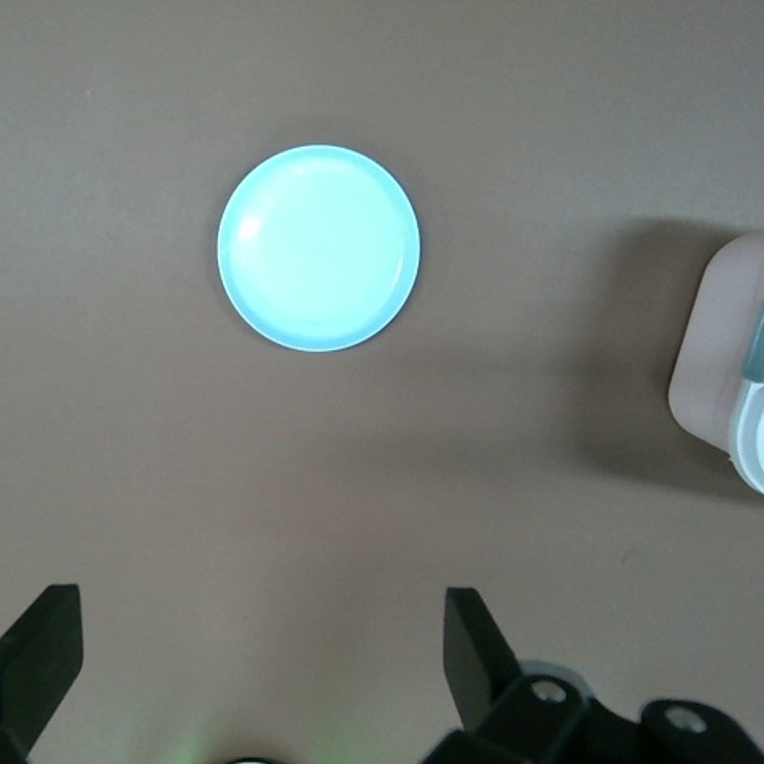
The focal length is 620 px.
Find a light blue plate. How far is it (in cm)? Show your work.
Pixel: (319, 234)
Edges: (319, 145), (319, 350)
Size in pixels = 350 - 145 = 205 px
Real size ≈ 18.6 cm
Depth = focal length * real size / size in pixels = 620 * 18.6 / 205 = 56.3 cm
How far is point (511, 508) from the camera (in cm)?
63.2
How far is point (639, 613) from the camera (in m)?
0.65
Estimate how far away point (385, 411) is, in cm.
61.4
